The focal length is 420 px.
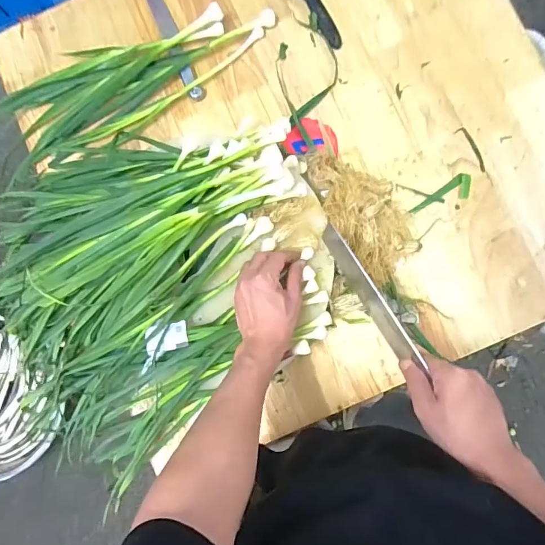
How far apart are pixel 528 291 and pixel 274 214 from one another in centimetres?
38.8

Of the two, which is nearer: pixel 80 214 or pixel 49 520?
pixel 80 214

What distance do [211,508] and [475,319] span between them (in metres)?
0.461

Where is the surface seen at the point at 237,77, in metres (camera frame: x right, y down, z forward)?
(-0.055, -0.307, 0.664)

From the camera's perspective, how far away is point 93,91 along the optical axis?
25.34 inches

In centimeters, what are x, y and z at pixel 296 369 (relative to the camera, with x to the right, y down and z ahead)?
(3.5, 14.1, 60.8)

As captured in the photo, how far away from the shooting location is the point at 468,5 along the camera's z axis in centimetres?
65.8

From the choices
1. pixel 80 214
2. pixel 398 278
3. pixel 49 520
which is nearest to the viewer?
pixel 80 214

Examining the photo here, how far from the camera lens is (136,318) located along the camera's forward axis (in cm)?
56.2

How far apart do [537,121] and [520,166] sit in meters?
0.074

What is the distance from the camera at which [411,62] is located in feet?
2.144

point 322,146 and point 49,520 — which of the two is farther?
point 49,520

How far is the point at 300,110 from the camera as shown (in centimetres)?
64.9

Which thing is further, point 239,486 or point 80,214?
point 80,214

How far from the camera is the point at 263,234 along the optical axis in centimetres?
58.7

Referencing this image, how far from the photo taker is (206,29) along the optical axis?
0.636 m

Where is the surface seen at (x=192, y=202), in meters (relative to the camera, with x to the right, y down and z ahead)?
(-0.103, -0.090, 0.537)

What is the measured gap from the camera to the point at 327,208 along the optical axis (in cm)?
60.5

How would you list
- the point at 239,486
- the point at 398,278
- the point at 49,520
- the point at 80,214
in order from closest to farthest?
the point at 239,486 < the point at 80,214 < the point at 398,278 < the point at 49,520

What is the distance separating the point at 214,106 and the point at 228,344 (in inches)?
14.75

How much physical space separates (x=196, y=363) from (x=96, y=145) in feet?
1.229

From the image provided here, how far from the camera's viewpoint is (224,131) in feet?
2.144

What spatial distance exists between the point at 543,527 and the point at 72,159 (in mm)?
720
